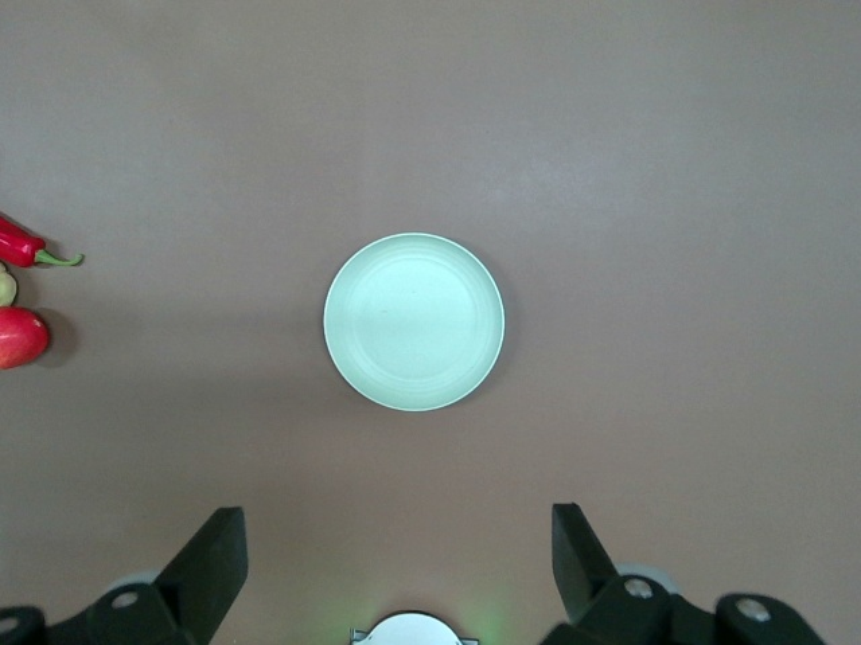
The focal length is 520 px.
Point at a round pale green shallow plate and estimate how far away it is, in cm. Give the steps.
Pixel: (413, 316)
Edge pixels: (324, 321), (503, 321)
Size in the image = 503 - 324 = 179 px
Actual size: about 22.4 cm
Distance = focal length * actual size / size in the image = 520 * 22.4 / 179 = 65.1 cm
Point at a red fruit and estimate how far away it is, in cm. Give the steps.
Pixel: (24, 336)
Edge pixels: (24, 309), (24, 363)
Size in the image = 363 - 309 = 54 px
Actual size: about 6.9 cm
Distance = focal length * actual size / size in the image = 520 * 6.9 / 54 = 66.4 cm
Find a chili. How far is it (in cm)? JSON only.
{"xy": [22, 249], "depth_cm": 63.6}
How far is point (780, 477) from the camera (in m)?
0.69
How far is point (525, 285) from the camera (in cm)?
65.6
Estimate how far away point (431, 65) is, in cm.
61.4
